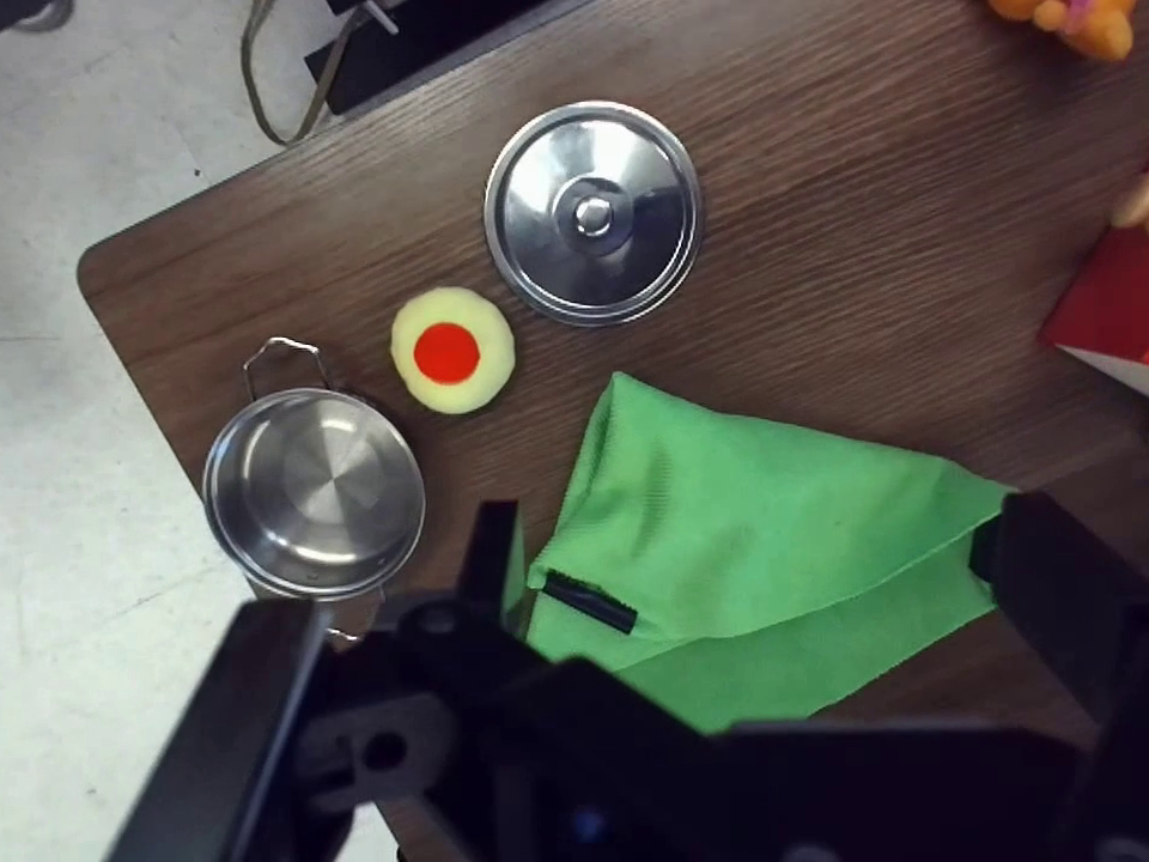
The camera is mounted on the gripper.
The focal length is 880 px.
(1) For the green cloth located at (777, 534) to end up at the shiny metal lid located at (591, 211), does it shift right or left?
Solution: left
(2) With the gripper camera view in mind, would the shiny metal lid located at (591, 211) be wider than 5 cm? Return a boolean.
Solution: true
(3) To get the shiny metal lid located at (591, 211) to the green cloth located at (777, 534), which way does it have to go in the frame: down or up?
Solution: down
